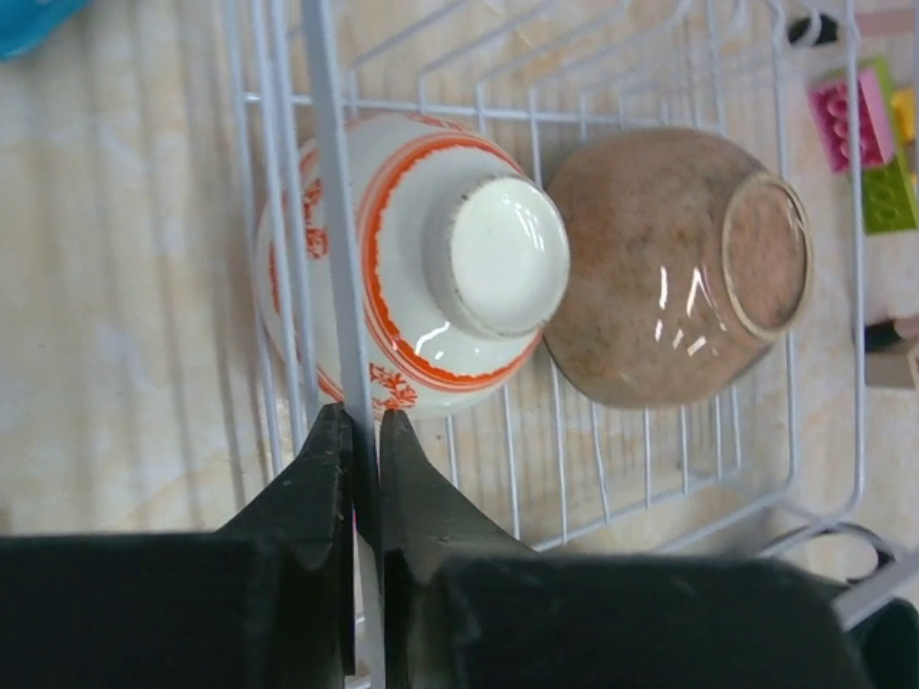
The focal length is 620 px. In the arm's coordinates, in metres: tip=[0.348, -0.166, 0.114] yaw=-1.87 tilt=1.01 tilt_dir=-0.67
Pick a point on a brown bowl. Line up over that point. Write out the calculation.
Brown bowl: at (688, 223)
Spot straight below the gripper: (241, 405)
Error right in the picture ≈ 0.149 m
Error up in the picture ≈ 0.069 m
Picture right, in the arm's axes = (cos(yaw), sin(yaw)) = (cos(-1.87), sin(-1.87)) = (-0.295, -0.956)
Picture up, in the arm's axes = (-sin(yaw), cos(yaw)) = (0.956, -0.295)
Move = error right × picture right + error up × picture up = 0.149 × (-0.295, -0.956) + 0.069 × (0.956, -0.295) = (0.022, -0.163) m
Goal = tip + move = (0.348, -0.166) + (0.022, -0.163) = (0.370, -0.329) m
Distance to move = √(0.022² + (-0.163)²) = 0.164 m
Lined up already (within 0.02 m)? 0.164 ≥ 0.02, so no
